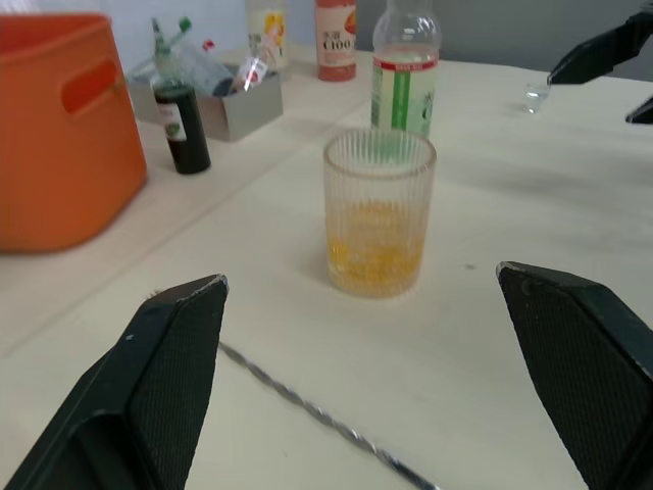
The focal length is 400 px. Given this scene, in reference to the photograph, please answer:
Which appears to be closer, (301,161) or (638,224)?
(638,224)

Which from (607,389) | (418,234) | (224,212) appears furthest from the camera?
(224,212)

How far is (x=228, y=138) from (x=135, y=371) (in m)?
0.444

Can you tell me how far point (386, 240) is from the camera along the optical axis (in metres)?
0.245

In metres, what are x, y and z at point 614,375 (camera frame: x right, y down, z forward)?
(0.045, 0.020, 0.062)

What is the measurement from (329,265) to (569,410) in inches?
8.46

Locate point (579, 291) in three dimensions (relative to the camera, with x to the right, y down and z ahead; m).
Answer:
(0.047, 0.009, 0.074)

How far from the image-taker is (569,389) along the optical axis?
73mm

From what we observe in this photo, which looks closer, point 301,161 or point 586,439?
point 586,439

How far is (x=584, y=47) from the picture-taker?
0.290m

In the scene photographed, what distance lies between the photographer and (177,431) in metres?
0.069

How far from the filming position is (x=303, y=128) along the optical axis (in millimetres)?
502

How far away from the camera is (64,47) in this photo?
27.7 centimetres

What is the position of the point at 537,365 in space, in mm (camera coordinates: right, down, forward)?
(44, 26, 84)

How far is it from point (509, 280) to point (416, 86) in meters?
0.311

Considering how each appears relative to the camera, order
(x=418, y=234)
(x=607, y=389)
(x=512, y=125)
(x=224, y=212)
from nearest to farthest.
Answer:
1. (x=607, y=389)
2. (x=418, y=234)
3. (x=224, y=212)
4. (x=512, y=125)

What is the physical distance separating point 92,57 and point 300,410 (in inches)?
11.84

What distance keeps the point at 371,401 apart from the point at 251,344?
0.082 m

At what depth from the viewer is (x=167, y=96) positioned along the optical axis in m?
0.366

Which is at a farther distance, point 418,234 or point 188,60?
point 188,60

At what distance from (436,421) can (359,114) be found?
1.349 feet

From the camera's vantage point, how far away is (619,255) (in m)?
0.295

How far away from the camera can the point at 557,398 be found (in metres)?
0.077
